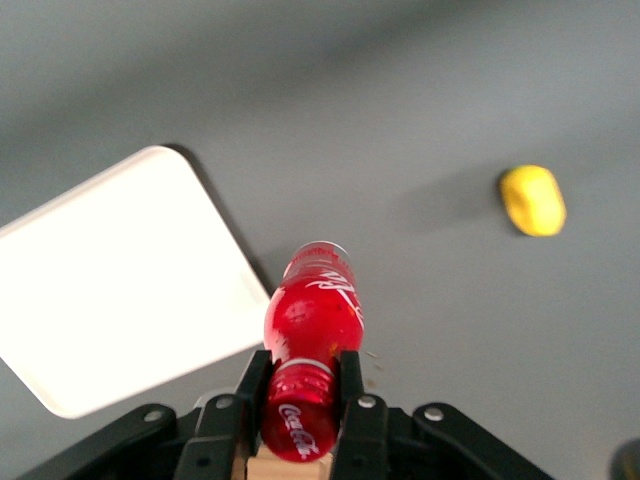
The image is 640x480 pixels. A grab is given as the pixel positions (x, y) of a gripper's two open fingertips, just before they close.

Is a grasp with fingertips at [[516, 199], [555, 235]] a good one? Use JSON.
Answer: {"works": false, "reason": "finger_hits_object"}

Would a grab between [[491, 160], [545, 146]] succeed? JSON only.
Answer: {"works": false, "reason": "misses"}

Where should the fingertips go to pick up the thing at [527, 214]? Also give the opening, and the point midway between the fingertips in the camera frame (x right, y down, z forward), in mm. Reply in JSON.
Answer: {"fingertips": [[499, 212], [558, 179]], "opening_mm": 68, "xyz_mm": [219, -48, 413]}

